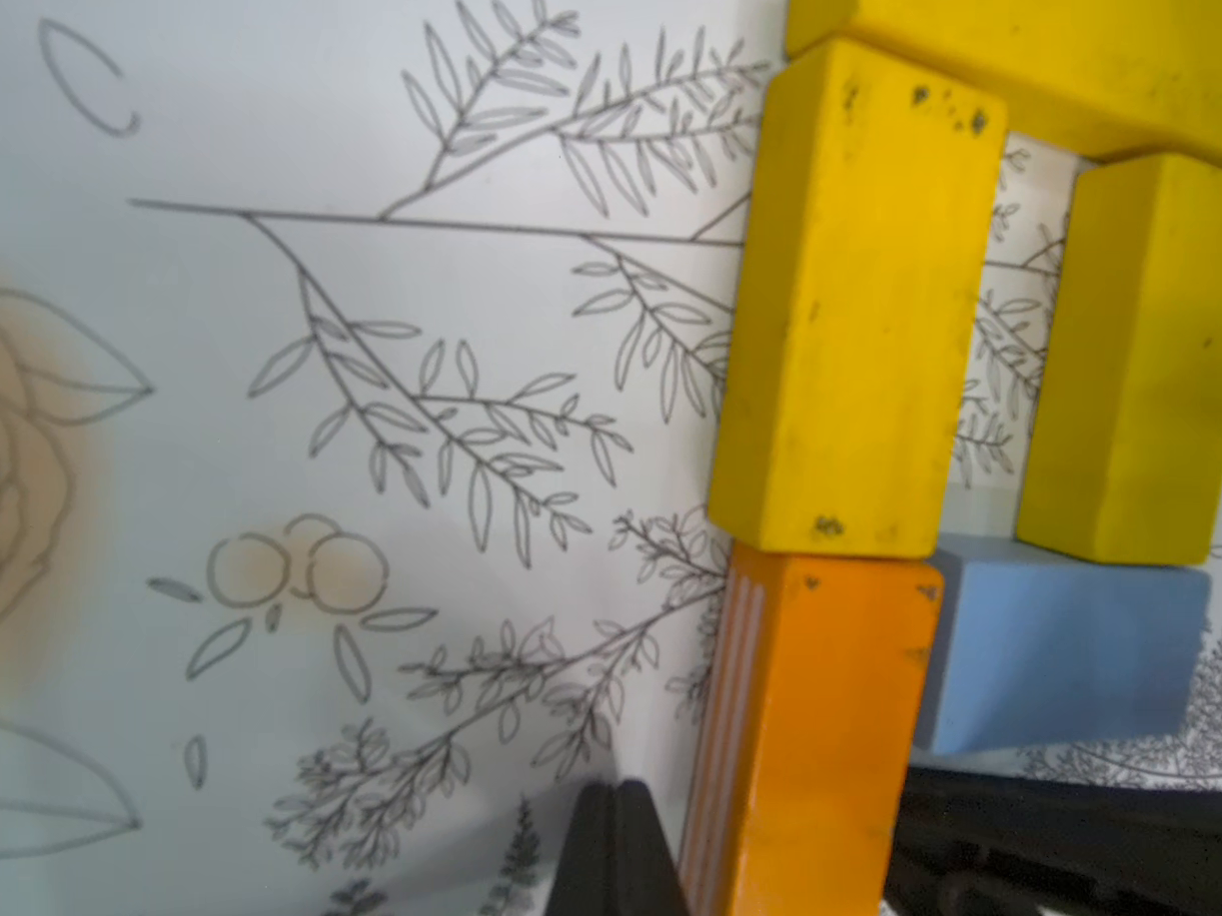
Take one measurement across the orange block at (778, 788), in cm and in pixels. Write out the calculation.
True size ≈ 2.8 cm
Edges: (695, 773), (896, 811)
Size in pixels = √((896 - 695)² + (811 - 773)²) = 205 px
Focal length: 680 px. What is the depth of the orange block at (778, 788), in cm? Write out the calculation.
Distance = focal length × true size / size in pixels = 680 × 2.8 / 205 = 9.3 cm
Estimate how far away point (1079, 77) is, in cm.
9.2
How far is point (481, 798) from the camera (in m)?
0.09
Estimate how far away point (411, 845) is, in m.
0.09
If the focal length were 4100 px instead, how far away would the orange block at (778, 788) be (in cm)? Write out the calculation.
Distance = focal length × true size / size in pixels = 4100 × 2.8 / 205 = 56.0 cm
